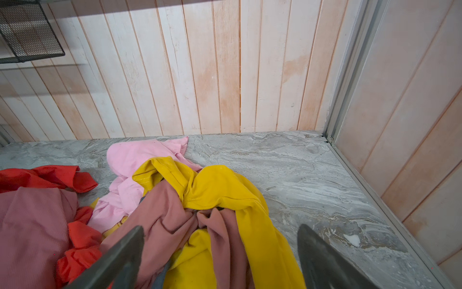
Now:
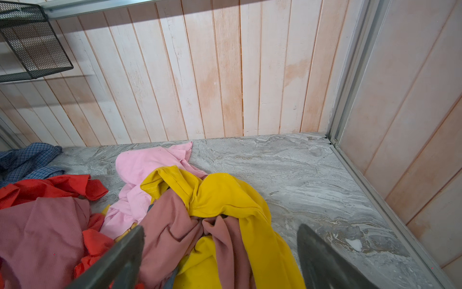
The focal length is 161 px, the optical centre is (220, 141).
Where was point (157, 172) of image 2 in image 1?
[151, 162]
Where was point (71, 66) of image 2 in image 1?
[62, 53]
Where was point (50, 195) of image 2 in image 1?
[34, 186]
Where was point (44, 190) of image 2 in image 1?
[27, 180]
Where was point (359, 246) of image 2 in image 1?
[357, 241]
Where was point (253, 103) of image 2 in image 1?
[251, 99]
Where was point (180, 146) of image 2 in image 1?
[175, 140]
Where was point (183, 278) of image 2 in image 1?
[175, 273]
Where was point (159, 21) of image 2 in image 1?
[156, 10]
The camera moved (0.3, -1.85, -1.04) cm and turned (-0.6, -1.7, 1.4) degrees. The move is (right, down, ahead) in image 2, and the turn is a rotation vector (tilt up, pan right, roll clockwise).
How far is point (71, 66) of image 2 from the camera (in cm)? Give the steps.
Same point in image 1: (62, 53)
Lens distortion: small, but non-square pixels can throw off triangulation
Estimated depth ≈ 44.5 cm
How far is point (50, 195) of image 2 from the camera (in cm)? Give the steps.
Same point in image 1: (34, 186)
Lens distortion: small
With the camera's turn undone = (34, 186) rotated by (0.6, 1.7, -1.4) degrees = (46, 187)
Shift in y = 187 - 195 = -8 px, too small to triangulate
Estimated depth ≈ 35.4 cm
